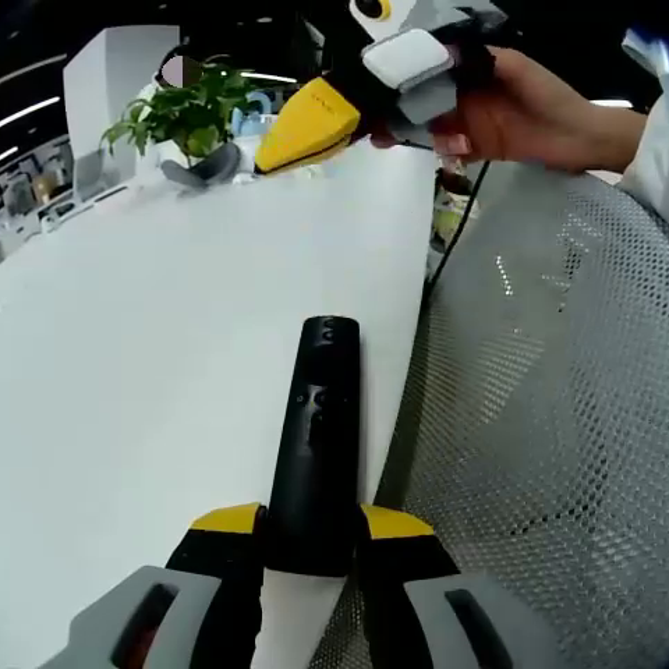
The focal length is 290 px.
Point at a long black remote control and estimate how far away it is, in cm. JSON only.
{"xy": [314, 505], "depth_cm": 10.1}
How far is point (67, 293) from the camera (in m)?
0.266
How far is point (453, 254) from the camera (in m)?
0.231
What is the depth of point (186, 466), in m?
0.136
